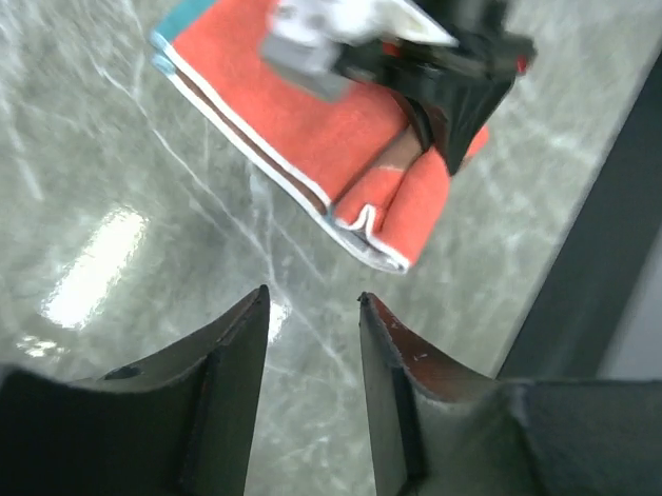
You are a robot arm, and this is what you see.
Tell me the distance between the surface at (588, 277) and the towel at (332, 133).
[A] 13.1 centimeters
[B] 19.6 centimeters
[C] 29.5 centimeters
C
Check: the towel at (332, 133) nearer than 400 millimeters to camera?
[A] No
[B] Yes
B
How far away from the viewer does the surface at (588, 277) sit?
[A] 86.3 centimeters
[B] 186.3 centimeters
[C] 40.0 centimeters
C
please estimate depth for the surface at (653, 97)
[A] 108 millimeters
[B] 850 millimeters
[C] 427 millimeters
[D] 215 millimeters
C
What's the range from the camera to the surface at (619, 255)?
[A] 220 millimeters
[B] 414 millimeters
B
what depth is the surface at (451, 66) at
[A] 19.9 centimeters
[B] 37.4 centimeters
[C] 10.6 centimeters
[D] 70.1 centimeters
A
